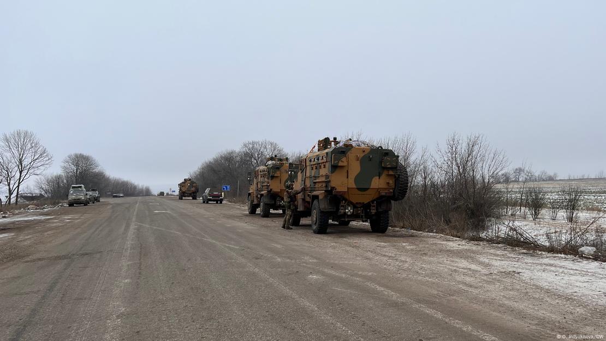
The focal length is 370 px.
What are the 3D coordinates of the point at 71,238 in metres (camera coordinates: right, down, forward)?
(-7.45, 2.19, 12.01)

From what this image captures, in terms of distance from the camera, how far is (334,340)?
12.3 ft

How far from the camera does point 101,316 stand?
14.9ft

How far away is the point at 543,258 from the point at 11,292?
989cm

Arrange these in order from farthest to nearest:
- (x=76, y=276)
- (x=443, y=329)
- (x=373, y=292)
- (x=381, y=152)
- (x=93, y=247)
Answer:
1. (x=381, y=152)
2. (x=93, y=247)
3. (x=76, y=276)
4. (x=373, y=292)
5. (x=443, y=329)

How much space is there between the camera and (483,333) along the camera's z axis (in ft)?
12.9

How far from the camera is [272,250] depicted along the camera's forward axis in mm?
9258

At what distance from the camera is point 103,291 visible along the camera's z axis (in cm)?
562

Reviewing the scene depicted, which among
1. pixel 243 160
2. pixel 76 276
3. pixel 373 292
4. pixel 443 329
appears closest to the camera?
pixel 443 329

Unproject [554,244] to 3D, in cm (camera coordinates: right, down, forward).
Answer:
(603, 176, 894)

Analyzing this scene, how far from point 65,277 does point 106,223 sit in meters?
12.1

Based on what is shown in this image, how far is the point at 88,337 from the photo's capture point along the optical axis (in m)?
3.90

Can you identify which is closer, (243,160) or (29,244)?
(29,244)

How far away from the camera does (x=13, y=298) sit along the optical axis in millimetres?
5379

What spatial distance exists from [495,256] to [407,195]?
331 inches

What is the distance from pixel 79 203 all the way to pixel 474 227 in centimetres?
4137

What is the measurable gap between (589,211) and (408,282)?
20.0 metres

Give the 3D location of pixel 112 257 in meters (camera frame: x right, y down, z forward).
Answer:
(-4.31, 1.95, 8.42)

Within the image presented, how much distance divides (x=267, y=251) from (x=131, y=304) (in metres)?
4.34

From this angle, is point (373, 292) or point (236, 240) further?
point (236, 240)

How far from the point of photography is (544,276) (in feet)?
20.9

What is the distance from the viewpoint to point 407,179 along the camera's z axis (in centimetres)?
1296

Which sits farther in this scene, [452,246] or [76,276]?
[452,246]
